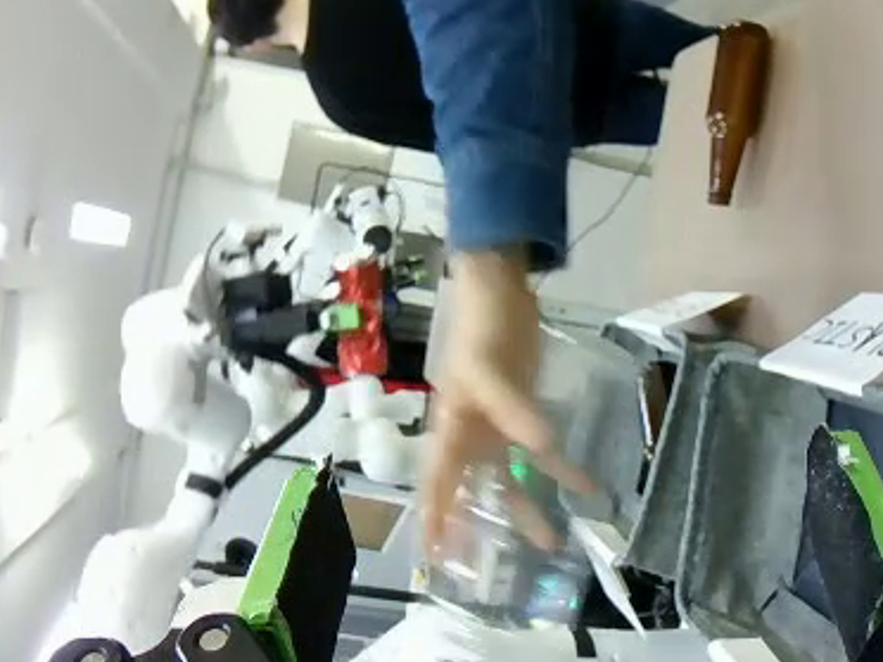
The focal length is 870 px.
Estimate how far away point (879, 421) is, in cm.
56.7
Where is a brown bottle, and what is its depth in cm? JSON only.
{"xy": [737, 98], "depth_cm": 86.2}
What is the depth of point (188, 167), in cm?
526.6
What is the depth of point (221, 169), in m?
5.334
